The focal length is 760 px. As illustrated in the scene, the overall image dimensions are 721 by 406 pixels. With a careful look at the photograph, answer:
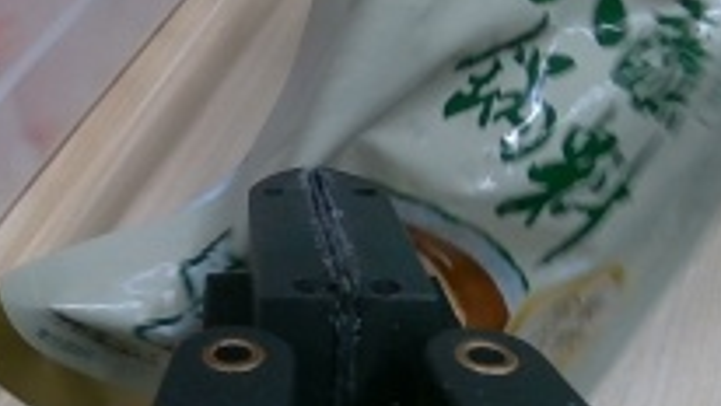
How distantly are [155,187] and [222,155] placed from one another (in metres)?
0.023

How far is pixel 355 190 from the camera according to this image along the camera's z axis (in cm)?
11.6

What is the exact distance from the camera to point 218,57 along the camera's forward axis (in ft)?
0.821

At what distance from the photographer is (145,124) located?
0.230m

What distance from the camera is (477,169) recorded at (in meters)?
0.139

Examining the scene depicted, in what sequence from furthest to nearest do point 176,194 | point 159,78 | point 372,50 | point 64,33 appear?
point 159,78 → point 176,194 → point 64,33 → point 372,50

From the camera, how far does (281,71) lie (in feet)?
0.821

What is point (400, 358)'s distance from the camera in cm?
8.1

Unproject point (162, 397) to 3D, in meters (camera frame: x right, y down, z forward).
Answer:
(-0.017, 0.017, 0.064)

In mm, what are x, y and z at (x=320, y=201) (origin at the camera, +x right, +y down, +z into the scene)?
(-6, 0, 109)

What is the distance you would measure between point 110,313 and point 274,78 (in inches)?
6.02

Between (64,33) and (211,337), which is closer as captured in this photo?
(211,337)

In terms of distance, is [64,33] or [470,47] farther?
[64,33]

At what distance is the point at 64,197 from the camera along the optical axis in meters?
0.211

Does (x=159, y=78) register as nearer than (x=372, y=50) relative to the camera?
No

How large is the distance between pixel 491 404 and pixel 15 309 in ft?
0.232

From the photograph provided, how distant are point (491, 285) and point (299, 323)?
7.3 centimetres

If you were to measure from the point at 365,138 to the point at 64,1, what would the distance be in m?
0.112

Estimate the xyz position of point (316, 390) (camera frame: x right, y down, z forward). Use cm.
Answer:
(-0.5, 2.0, 8.0)

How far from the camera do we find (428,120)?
13.7 centimetres

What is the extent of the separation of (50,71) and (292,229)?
11.9 cm

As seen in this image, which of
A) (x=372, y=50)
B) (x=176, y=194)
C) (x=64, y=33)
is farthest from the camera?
(x=176, y=194)

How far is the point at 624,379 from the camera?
207mm
